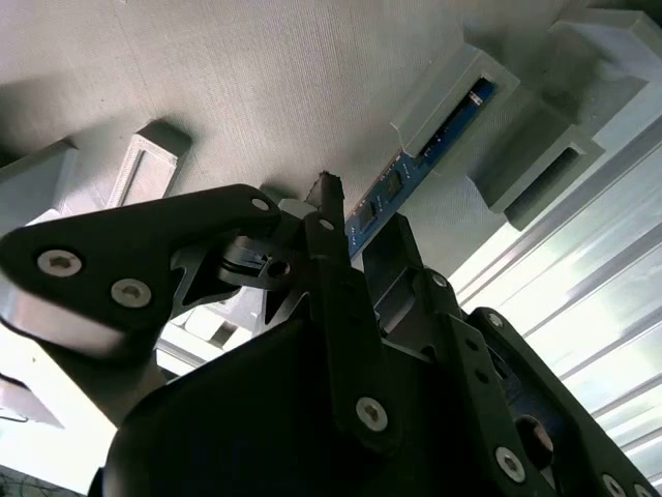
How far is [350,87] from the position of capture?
0.141m

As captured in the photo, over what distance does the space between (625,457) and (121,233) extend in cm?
11.9

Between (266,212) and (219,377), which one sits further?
(266,212)

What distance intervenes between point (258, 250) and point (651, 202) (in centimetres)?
15.8

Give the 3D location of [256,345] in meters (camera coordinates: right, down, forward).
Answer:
(-0.014, 0.019, 0.078)

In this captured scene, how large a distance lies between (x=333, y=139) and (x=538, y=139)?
69 mm

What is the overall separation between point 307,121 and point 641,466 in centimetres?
29.1

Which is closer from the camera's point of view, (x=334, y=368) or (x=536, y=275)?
(x=334, y=368)

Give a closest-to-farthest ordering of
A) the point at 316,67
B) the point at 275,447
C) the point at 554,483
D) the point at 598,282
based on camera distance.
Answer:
the point at 275,447 → the point at 554,483 → the point at 316,67 → the point at 598,282

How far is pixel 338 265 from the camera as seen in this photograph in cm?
10.3

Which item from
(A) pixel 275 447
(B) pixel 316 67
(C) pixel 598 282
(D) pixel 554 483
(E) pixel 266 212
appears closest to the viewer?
(A) pixel 275 447

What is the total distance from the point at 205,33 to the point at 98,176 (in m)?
0.075

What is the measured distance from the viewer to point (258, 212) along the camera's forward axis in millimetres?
111

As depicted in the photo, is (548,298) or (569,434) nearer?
(569,434)

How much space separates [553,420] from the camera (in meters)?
0.094

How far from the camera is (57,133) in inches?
6.23

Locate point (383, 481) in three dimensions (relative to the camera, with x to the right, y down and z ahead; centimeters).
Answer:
(0.8, 3.7, 6.3)

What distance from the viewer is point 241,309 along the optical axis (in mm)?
199

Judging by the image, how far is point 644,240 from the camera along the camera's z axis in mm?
171

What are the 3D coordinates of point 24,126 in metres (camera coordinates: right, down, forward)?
(-0.119, -0.046, 0.158)

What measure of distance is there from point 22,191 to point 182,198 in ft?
0.274

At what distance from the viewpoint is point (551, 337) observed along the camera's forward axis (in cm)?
20.3

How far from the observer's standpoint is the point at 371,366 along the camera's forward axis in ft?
0.251
